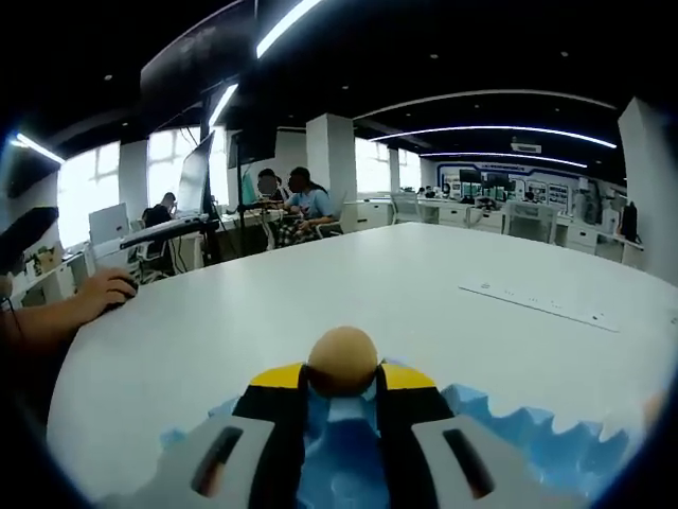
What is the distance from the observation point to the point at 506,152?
3.944 m

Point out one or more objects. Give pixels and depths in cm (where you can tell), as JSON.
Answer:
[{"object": "blue egg tray", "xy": [546, 448]}, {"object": "brown egg", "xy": [341, 362], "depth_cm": 9.9}]

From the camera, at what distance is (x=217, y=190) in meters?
3.623

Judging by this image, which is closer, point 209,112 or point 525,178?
point 209,112

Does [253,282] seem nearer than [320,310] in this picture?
No

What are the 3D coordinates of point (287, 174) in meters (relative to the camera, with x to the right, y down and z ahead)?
(-1.177, -1.905, 4.431)

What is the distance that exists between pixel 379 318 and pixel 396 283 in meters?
0.103

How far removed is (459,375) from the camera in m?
0.147

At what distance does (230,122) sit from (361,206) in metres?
3.071

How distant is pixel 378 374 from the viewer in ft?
0.331

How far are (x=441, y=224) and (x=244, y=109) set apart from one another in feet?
12.081

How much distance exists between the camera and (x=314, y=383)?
0.101 m

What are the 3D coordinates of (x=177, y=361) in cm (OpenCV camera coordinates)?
(-17.0, 10.1, 16.7)

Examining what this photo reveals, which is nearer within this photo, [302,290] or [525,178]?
[302,290]

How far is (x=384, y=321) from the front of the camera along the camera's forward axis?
239 mm

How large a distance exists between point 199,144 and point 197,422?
0.743m

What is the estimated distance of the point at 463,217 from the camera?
2.178 m

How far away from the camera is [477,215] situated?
6.705 ft
